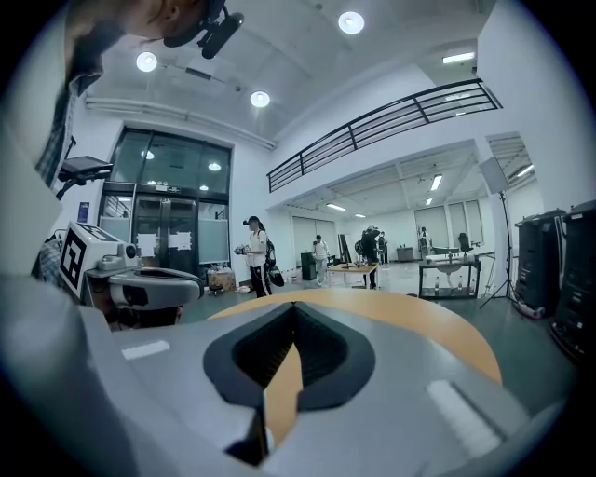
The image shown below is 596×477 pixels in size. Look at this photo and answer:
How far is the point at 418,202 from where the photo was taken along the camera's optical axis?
375.7cm

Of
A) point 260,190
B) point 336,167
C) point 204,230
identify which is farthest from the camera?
point 260,190

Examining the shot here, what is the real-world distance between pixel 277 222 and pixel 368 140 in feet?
10.394

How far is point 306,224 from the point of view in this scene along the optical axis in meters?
4.809

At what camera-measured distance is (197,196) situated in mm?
2952

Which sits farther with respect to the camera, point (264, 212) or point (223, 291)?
point (264, 212)

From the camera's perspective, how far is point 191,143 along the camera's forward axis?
9.244 feet

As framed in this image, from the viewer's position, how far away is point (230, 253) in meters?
3.381

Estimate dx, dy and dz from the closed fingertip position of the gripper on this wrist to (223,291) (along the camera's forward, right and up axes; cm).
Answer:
(285.7, -176.2, -127.0)

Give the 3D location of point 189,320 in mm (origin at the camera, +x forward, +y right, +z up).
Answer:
(1593, -1633, -1268)

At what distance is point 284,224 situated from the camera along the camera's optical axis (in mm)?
4414

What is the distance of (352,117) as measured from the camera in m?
2.236

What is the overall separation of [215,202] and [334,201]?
3276mm

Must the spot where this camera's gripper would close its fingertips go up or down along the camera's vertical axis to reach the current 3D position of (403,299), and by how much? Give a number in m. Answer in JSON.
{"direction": "down", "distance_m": 0.230}

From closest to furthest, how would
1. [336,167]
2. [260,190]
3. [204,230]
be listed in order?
[336,167] < [204,230] < [260,190]

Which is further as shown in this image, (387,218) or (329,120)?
(387,218)

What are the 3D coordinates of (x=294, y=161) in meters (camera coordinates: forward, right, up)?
(3.340, -0.105, 1.879)

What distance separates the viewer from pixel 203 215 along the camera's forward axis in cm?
310.8

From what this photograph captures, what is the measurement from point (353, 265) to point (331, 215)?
3.028 meters

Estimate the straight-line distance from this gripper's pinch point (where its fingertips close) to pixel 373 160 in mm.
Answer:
2494

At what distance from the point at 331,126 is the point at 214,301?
172.25 inches

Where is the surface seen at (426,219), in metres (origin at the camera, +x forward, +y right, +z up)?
(3.657, 4.162, 0.519)

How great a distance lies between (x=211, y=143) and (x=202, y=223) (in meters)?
2.304

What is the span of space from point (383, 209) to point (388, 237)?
104.0 centimetres

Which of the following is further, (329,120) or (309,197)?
(309,197)

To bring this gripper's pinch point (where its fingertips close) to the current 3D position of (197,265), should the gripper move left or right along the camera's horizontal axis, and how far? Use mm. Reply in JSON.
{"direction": "left", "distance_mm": 2393}

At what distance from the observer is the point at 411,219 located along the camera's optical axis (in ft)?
13.202
